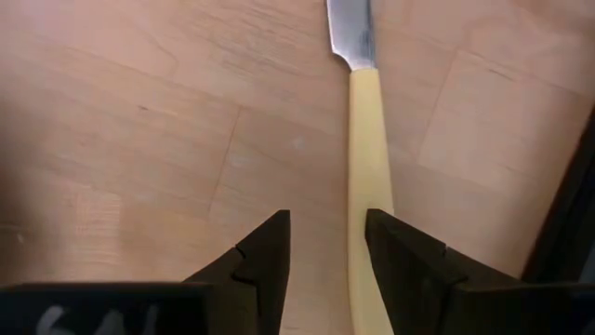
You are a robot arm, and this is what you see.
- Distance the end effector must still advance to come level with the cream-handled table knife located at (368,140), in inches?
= 0.9
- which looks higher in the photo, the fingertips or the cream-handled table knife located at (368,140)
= the cream-handled table knife located at (368,140)
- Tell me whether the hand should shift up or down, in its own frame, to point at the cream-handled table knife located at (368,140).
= up
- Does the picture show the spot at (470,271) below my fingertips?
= yes
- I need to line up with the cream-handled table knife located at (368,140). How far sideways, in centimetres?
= right 1.8
